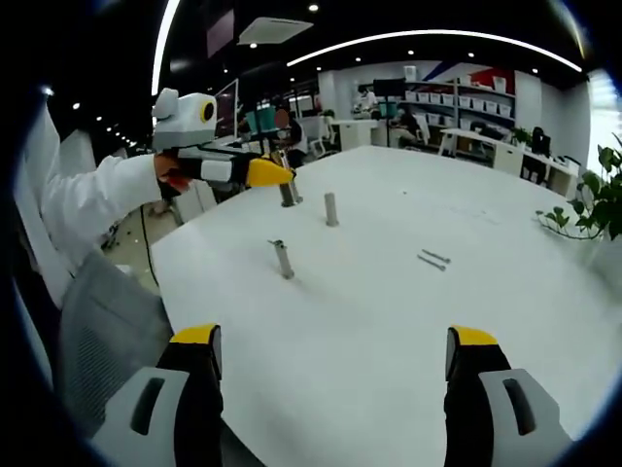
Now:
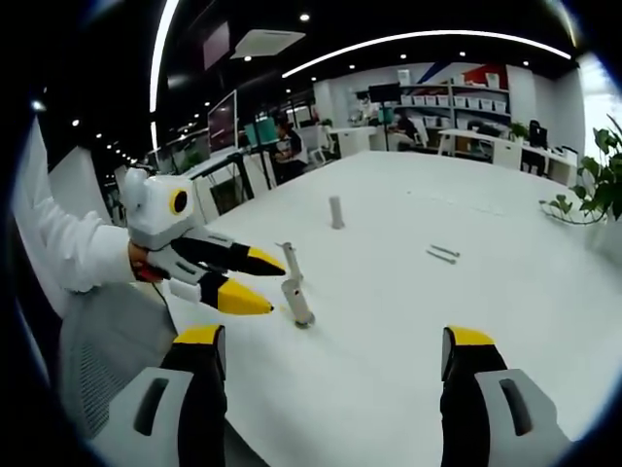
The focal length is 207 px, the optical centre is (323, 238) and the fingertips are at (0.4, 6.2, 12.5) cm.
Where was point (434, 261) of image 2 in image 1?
[425, 266]
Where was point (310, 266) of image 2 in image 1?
[303, 261]
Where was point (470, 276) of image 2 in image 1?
[460, 283]
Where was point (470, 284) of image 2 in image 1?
[459, 292]
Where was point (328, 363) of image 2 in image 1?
[318, 359]
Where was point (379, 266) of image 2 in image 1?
[370, 267]
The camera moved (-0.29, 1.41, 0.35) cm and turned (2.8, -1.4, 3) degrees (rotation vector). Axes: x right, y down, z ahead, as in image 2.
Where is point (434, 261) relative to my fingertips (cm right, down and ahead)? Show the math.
Same point in image 1: (425, 266)
Lens distortion: significant, but it mostly cancels in the depth
With the camera's turn undone = (425, 266) rotated by (-2.8, 1.4, -3) degrees = (434, 271)
Parallax in y = 271 - 261 = 10 px
Pixels from centre = 271 - 238 = 33 px
Depth = (focal length * move down - pixels from centre * move ahead) / parallax = (207 * 1.41 - 33 * 0.35) / 10 = (291.87 - 11.55) / 10 = 280.32 / 10 = 28.0 cm
Right of the camera ~ 16.8 cm
Down from the camera ~ 3.4 cm
From the fingertips = (right, down, depth) - fingertips = (16.8, 3.4, 28.0) - (0.4, 6.2, 12.5) = (16.4, -2.8, 15.5) cm
Is that point where the fingertips would close? no
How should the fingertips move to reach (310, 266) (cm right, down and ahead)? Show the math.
Same point in image 1: (303, 261)
Lens distortion: small
With the camera's turn undone = (303, 261) rotated by (-2.8, 1.4, -3) degrees = (309, 272)
Parallax in y = 272 - 266 = 6 px, too small to triangulate
Depth by eye ~ 33.1 cm
Right of the camera = (x - centre x) * depth / focal length = (310 - 323) * 33.1 / 207 = -2.1 cm
Down from the camera = (y - centre y) * depth / focal length = (266 - 238) * 33.1 / 207 = 4.5 cm
From the fingertips = (right, down, depth) - fingertips = (-2.1, 4.5, 33.1) - (0.4, 6.2, 12.5) = (-2.5, -1.7, 20.6) cm
Is that point where the fingertips would close? no
